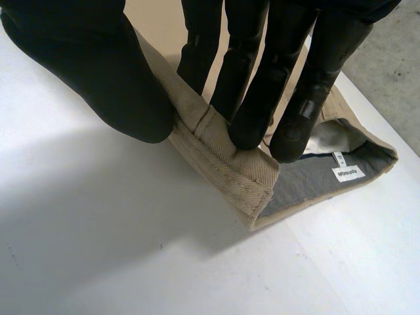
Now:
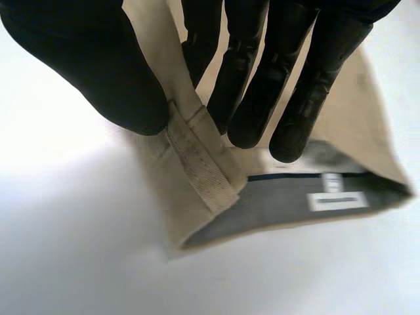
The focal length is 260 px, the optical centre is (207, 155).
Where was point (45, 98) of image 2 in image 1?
out of view
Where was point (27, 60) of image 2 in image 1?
out of view
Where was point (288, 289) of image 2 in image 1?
out of view
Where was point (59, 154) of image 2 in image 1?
out of view
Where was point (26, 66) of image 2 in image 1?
out of view
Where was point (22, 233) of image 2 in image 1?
out of view
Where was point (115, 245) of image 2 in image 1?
out of view
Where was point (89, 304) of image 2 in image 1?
out of view
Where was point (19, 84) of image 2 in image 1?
out of view
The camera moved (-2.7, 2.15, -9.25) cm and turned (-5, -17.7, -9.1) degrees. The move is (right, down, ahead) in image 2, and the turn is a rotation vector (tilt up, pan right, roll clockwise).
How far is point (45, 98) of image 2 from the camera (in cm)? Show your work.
In image 1: out of view, so can't triangulate
Depth: about 23.5 cm
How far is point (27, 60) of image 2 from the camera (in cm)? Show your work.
In image 1: out of view, so can't triangulate
Depth: about 24.2 cm
